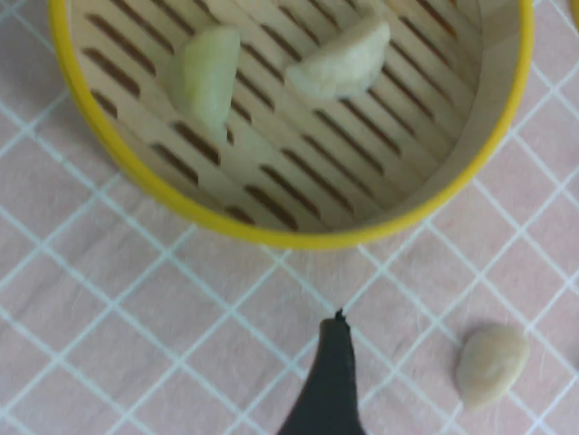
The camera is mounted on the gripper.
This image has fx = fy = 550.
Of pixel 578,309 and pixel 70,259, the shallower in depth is pixel 70,259.
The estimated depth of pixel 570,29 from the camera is 347 mm.
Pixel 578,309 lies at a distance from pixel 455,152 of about 149 mm.
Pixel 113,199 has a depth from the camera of 281 mm.
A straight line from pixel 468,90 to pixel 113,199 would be 193 mm long.
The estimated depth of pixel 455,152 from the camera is 282 mm.
